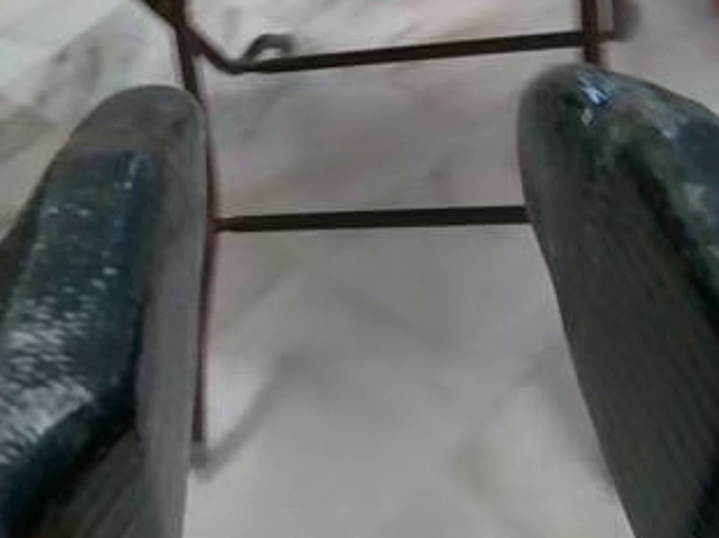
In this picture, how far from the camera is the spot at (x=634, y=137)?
0.077 m
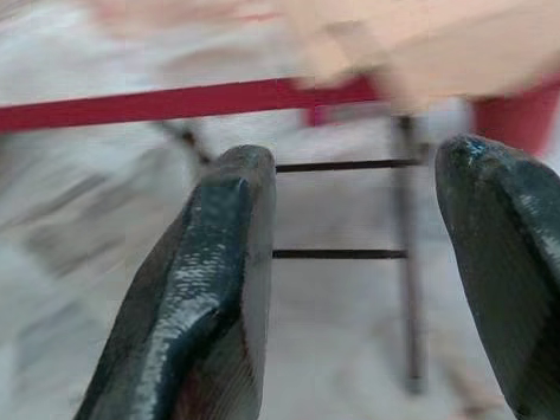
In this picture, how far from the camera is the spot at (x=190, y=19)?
0.289 m
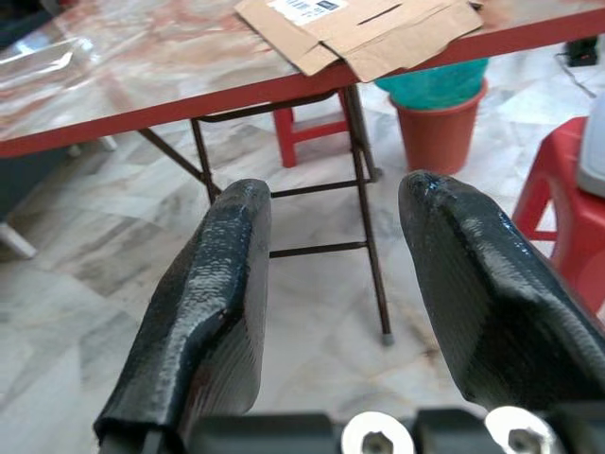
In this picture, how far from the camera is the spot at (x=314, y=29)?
0.329 m
